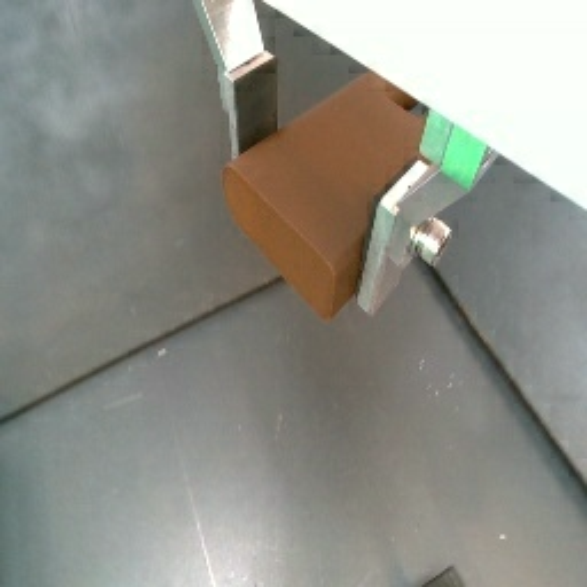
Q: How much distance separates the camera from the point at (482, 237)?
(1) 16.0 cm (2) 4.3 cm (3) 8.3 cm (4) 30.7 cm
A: (4)
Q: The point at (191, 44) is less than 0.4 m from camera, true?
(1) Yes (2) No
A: (1)
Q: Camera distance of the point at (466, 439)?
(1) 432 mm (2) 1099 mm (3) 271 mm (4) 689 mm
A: (3)
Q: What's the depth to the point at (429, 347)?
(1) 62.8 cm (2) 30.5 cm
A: (2)
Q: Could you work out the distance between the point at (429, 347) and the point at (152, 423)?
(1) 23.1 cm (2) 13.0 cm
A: (1)
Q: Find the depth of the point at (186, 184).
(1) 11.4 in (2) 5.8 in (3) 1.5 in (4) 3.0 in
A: (1)
